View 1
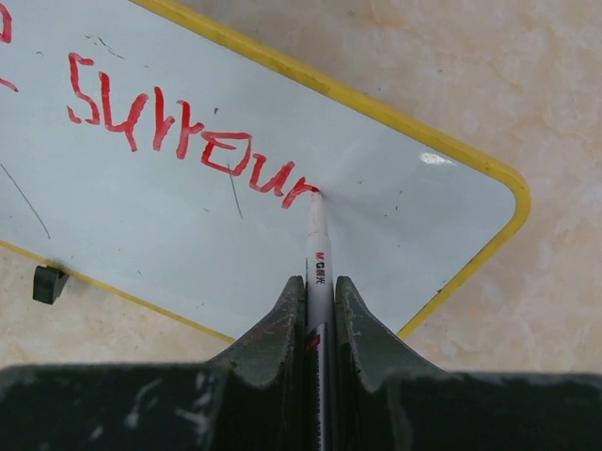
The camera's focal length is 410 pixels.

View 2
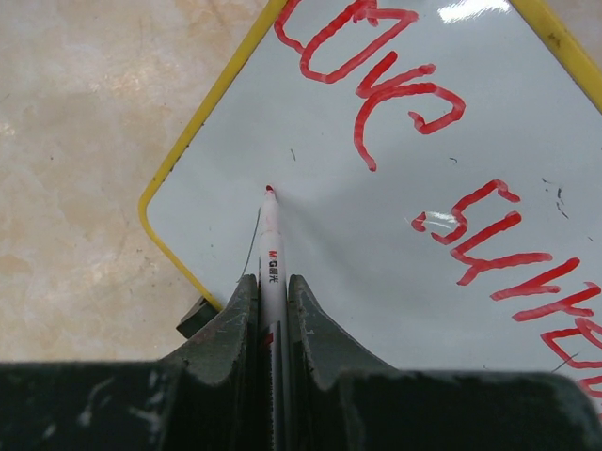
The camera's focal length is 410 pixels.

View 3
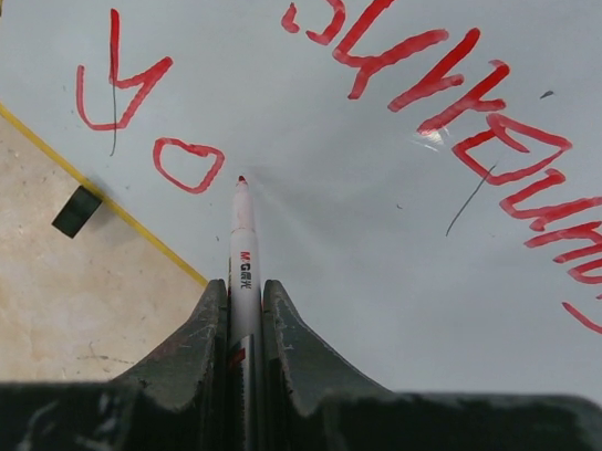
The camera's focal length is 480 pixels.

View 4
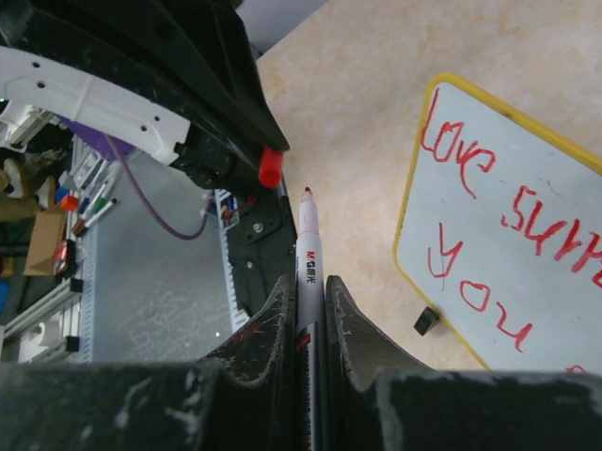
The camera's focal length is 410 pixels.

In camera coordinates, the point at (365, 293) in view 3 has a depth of 21.1 centimetres.
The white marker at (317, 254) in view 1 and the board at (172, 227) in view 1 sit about 12.4 centimetres from each other.
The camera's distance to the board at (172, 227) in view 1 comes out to 23.2 centimetres.
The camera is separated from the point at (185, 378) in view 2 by 3.4 centimetres.
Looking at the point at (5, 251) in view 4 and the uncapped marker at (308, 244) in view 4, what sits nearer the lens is the uncapped marker at (308, 244) in view 4.
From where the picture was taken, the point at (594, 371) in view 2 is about 15.8 centimetres away.
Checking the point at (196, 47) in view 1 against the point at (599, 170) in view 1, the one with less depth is the point at (196, 47) in view 1.
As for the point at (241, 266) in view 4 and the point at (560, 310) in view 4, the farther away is the point at (241, 266) in view 4.
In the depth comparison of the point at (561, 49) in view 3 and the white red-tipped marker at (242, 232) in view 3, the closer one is the point at (561, 49) in view 3.
